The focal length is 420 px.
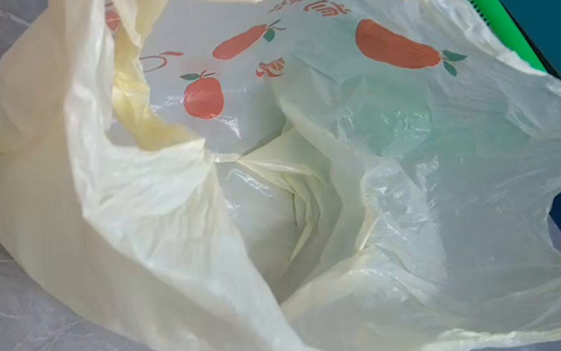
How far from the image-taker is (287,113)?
1.217ft

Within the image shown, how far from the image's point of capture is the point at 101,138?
98 mm

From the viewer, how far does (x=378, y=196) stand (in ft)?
1.165

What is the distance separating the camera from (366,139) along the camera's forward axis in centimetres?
35.7

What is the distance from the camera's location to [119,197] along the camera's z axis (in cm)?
10.4

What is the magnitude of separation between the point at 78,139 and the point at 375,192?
0.288 m

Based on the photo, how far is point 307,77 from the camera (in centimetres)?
34.1

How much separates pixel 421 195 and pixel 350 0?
0.156 m

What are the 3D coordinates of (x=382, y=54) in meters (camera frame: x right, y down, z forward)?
(0.060, -0.073, 0.303)

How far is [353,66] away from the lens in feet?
1.060

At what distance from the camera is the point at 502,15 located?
2.125ft

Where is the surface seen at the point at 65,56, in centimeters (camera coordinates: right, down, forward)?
(-5.1, -2.7, 9.1)

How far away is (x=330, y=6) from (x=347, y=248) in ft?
0.549

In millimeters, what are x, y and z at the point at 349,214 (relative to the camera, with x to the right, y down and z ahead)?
(49, 29, 363)

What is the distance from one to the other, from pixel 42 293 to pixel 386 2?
0.896 ft

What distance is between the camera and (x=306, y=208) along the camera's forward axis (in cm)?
40.7
